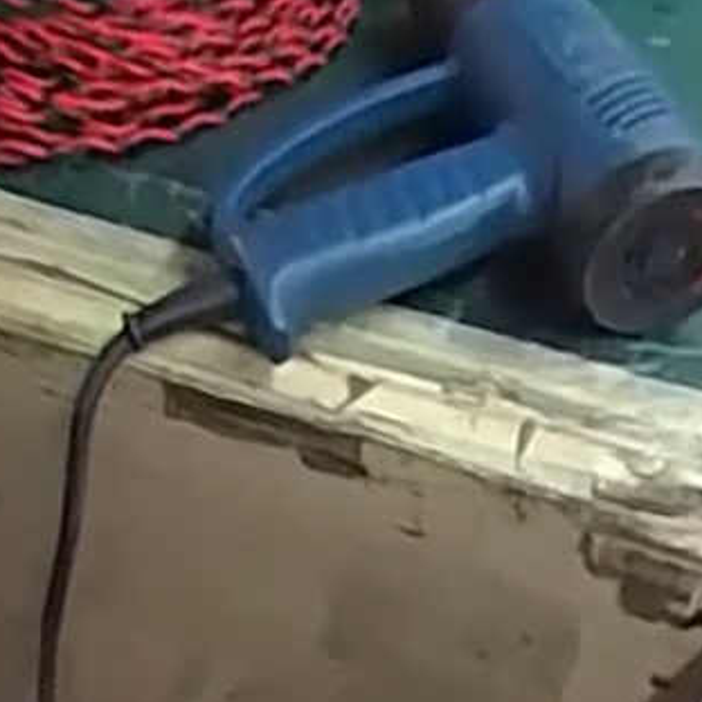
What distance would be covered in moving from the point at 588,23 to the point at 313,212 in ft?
0.462

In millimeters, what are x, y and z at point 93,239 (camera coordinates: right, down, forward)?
(-100, -43, 627)

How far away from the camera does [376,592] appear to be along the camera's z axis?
2.011 feet

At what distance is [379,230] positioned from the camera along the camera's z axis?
0.583 m

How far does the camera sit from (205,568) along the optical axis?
2.085ft

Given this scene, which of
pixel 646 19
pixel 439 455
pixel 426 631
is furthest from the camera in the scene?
pixel 646 19

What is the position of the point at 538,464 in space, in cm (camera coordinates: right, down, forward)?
(6.5, 3.9, 55.6)

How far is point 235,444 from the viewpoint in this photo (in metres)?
0.585

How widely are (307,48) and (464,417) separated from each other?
0.779ft

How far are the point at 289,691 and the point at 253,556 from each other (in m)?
0.072

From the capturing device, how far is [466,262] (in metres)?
0.606

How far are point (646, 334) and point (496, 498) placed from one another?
0.097 meters

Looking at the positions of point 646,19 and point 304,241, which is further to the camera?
point 646,19

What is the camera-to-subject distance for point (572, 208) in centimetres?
59.8

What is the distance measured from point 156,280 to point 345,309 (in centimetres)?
7.3

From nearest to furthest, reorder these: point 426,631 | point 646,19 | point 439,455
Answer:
1. point 439,455
2. point 426,631
3. point 646,19

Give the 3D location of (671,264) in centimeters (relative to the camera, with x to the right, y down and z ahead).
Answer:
(11.6, -3.1, 59.0)

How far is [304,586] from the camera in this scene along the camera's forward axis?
0.623 m

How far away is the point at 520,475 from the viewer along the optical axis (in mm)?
553

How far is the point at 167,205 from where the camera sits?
25.77 inches

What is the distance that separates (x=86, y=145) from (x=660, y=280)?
238mm

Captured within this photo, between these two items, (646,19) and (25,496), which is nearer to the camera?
(25,496)
